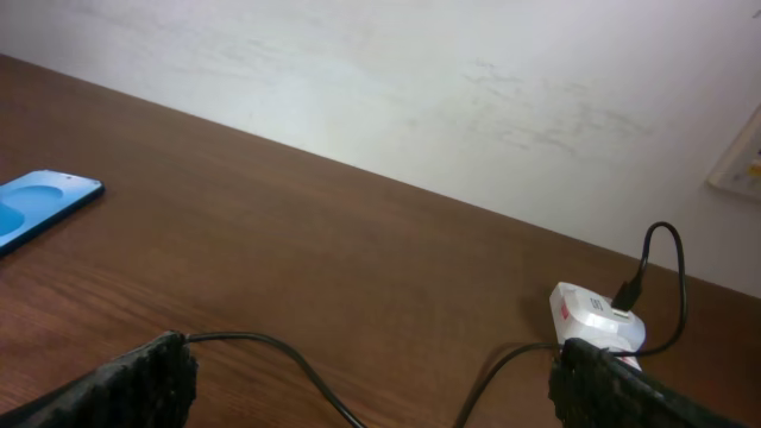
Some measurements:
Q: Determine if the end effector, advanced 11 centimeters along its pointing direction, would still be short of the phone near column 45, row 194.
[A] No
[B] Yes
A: B
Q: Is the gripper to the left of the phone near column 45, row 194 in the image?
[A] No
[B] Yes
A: A
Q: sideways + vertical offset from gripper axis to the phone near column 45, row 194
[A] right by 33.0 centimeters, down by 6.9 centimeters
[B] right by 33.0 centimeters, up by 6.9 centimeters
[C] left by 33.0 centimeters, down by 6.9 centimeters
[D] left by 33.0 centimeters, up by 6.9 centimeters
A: C
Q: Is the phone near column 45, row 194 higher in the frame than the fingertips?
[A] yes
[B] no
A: A
